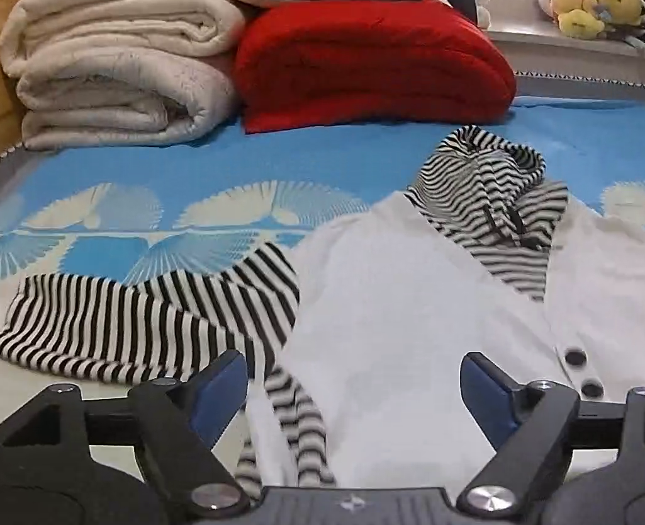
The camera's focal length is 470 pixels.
Measure how far the folded blankets at pixel x=119, y=73 and the hood at pixel x=486, y=179 are from each other. Round it.
79 cm
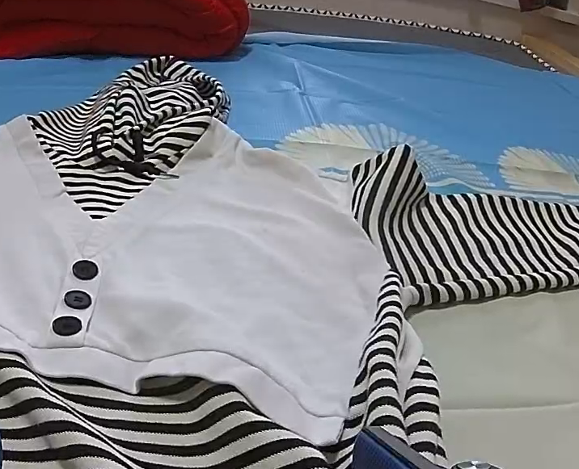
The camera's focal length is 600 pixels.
Measure how far the point at x=89, y=192 and the point at x=573, y=125 are from each other. Round it.
82 cm
